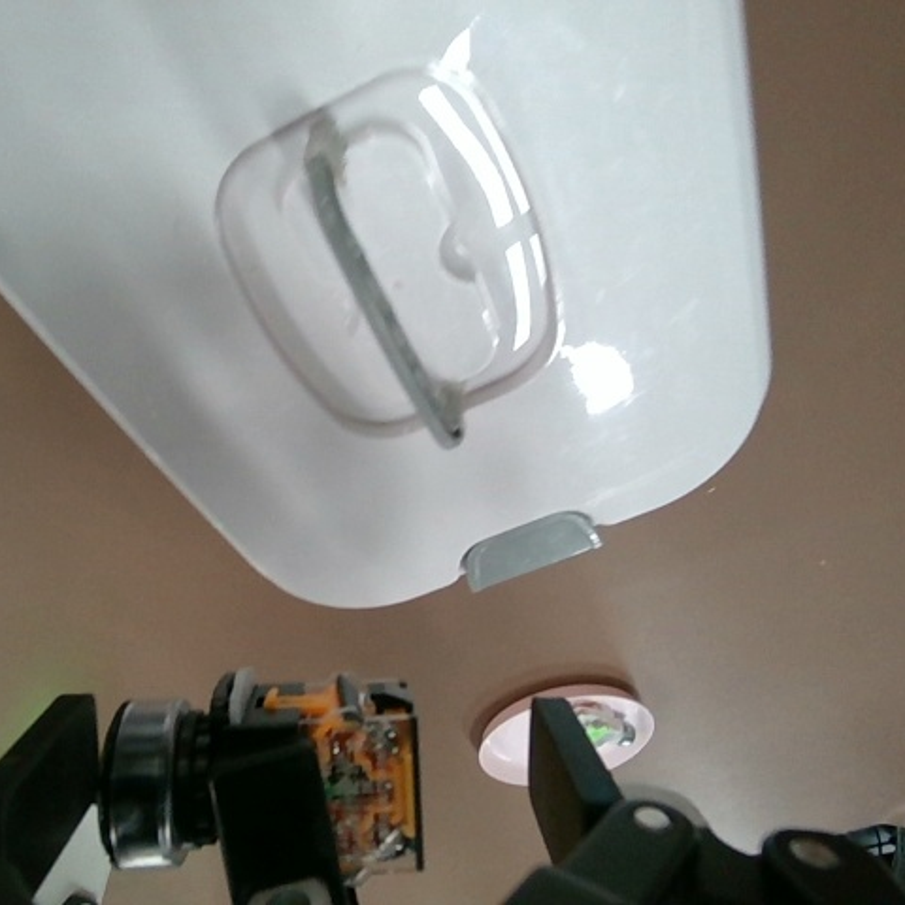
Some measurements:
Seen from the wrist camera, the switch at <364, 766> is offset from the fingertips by 0.011 m to the right.
